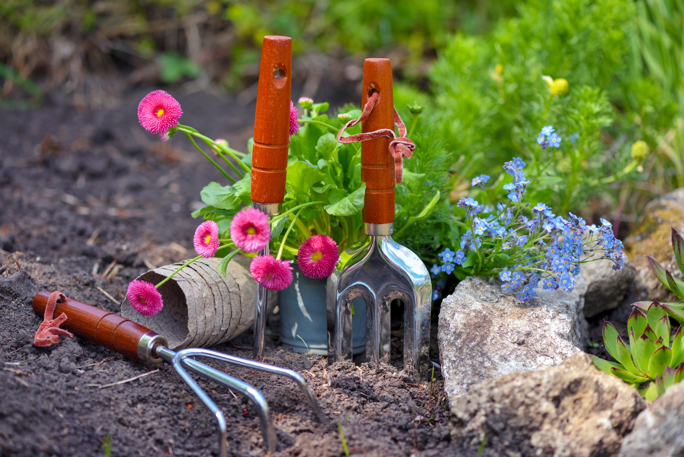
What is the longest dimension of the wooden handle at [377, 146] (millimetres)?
About 120 millimeters
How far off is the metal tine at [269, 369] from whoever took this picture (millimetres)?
About 573 millimeters
